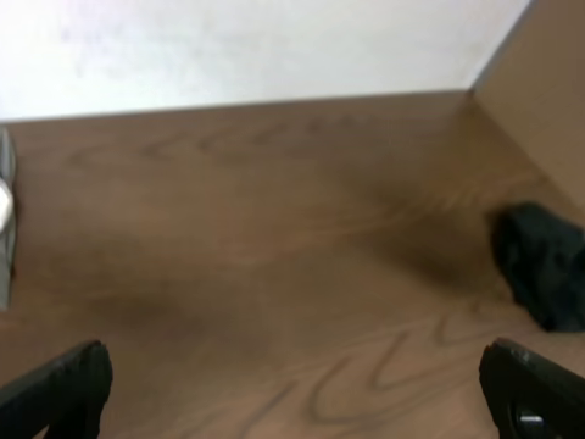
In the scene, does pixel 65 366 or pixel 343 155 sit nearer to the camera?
pixel 65 366

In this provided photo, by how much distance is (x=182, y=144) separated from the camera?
2.295 feet

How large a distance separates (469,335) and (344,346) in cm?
21.6

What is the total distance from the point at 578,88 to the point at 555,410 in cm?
104.5

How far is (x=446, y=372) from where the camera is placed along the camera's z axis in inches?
22.31

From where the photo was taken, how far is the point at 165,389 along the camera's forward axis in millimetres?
461

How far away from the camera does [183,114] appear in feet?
2.452

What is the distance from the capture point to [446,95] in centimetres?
105.6

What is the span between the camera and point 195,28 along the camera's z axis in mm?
640

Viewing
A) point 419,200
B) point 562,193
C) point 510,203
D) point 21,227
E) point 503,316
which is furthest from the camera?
point 562,193

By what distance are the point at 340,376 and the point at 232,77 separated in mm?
554

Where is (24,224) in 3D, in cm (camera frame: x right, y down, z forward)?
(-36.2, 0.8, 53.7)

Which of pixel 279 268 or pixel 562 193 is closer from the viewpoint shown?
pixel 279 268

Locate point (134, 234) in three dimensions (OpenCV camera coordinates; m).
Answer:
(-0.227, 0.022, 0.571)

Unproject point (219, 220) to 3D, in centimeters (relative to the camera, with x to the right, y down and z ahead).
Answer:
(-11.4, 0.1, 62.5)

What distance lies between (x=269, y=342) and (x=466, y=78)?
0.921m

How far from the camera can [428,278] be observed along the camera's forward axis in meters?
0.663

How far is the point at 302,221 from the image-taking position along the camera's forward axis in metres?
0.667

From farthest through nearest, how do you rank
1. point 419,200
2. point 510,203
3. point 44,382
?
point 510,203 → point 419,200 → point 44,382

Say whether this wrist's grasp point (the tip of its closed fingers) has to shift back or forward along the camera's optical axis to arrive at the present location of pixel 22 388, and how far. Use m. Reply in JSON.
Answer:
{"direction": "back", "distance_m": 0.027}

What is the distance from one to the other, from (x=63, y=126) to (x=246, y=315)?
441mm

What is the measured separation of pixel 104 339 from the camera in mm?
477

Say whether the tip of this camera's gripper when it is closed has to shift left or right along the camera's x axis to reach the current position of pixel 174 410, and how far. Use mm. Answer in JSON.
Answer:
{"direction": "left", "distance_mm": 135}

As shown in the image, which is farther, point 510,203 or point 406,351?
point 510,203

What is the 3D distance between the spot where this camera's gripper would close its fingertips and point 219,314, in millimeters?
458

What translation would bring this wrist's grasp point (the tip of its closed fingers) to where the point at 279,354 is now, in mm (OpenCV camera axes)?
(-17, 144, 426)

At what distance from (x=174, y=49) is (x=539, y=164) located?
88.2cm
